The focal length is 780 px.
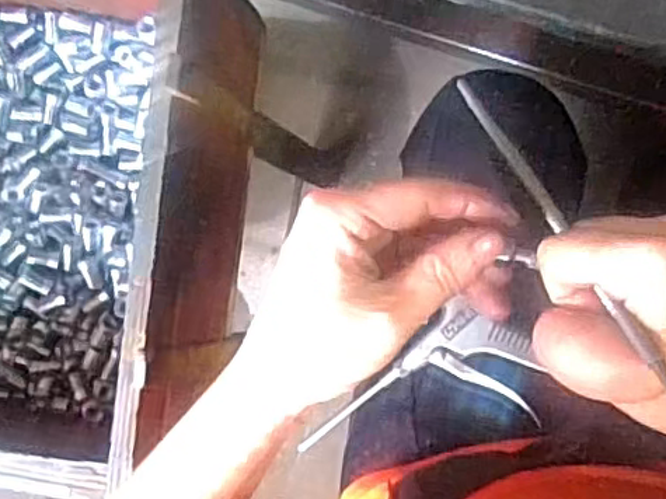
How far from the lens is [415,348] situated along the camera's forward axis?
0.526 m

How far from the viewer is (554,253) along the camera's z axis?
28.9 centimetres

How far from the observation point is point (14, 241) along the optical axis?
0.621m

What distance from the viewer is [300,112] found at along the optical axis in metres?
1.022

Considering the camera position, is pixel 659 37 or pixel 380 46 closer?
pixel 659 37

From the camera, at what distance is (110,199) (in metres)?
0.628

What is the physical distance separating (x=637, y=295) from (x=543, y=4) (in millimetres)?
192

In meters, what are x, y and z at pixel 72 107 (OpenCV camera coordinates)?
(-0.206, -0.112, 0.633)

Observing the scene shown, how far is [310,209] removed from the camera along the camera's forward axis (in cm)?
30.5

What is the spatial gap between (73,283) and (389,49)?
1.735ft

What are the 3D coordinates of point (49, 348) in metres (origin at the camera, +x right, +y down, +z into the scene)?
(-0.219, 0.078, 0.616)

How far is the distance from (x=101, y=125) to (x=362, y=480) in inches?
13.61

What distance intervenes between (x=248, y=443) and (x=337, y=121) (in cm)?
74.2

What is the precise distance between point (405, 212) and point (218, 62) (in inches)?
11.44

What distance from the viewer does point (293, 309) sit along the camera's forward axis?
0.306 metres

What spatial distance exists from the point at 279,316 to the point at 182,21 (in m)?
0.263

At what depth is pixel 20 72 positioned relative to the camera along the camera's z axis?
0.619 meters

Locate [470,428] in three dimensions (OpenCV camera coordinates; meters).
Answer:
(0.090, 0.117, 0.503)

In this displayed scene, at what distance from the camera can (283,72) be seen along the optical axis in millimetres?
1006
